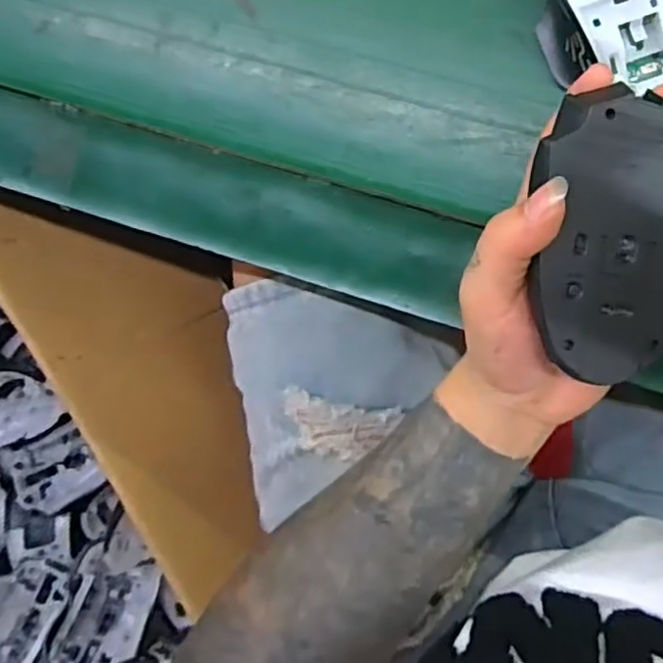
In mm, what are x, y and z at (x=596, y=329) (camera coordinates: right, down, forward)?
(104, -1, 258)

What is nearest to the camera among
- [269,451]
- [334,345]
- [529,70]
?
[529,70]

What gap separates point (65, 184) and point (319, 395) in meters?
0.186

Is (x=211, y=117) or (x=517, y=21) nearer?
(x=517, y=21)

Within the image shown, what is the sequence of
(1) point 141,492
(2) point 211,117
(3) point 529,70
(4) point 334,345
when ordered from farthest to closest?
(1) point 141,492 > (4) point 334,345 > (2) point 211,117 > (3) point 529,70

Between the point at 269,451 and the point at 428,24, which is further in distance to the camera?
the point at 269,451

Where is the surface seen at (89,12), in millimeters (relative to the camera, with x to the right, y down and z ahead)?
(-135, -181, 377)

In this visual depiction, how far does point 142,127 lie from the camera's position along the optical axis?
38.2 centimetres

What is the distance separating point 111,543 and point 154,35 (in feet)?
1.524

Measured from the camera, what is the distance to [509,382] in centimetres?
28.3

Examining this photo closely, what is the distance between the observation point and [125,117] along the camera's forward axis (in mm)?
384

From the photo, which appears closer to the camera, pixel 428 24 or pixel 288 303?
pixel 428 24

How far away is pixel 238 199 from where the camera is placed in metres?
0.361

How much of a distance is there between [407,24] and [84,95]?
0.187m

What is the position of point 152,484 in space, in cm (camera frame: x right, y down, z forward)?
(-12.4, 10.1, 56.9)

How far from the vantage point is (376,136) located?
13.56 inches

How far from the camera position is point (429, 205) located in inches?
13.31

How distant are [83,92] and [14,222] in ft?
0.631

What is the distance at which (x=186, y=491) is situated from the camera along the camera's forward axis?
579 mm

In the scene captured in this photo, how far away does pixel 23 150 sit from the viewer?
0.388 m

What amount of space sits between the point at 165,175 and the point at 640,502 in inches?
14.83

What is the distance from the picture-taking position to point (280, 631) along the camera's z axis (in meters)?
0.362

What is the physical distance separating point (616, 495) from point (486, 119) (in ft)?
0.971
